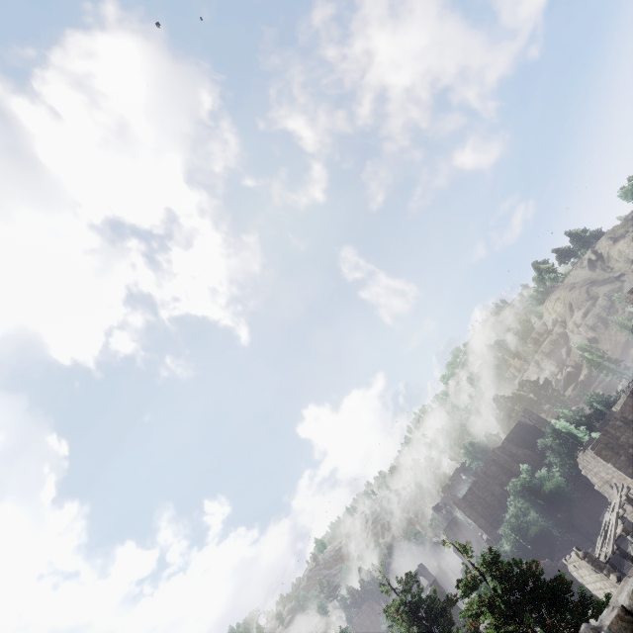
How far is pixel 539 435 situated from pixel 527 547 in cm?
2634

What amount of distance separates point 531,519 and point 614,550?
17750 mm

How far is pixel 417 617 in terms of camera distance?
18.4m

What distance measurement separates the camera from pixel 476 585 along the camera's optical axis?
12.0m

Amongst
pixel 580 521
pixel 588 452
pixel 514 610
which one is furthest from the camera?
pixel 580 521

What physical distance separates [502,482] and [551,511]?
989 cm

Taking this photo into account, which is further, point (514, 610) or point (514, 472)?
point (514, 472)

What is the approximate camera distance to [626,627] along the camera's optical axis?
5.12 m

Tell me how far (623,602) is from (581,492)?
5226 cm

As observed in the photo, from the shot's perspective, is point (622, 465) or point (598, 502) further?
point (598, 502)

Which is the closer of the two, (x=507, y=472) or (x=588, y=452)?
(x=588, y=452)

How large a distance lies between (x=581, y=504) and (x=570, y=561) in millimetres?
29881

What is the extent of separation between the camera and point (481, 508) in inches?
1799

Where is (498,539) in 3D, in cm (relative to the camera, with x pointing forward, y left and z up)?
(4303, -2481, -3032)

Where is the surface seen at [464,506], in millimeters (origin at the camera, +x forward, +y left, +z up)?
(46219, -21593, -27803)

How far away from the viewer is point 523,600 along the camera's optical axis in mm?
10734

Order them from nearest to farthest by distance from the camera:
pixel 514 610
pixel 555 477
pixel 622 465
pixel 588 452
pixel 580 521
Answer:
1. pixel 514 610
2. pixel 622 465
3. pixel 588 452
4. pixel 555 477
5. pixel 580 521

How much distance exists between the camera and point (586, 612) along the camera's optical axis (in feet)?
36.1

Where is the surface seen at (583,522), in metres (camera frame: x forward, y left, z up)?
(41.06, -34.58, -26.75)

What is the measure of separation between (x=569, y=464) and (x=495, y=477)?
36.6 feet

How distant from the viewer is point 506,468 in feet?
155

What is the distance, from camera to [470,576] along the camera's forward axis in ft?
38.2

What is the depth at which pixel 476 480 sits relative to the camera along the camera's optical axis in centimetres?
4762
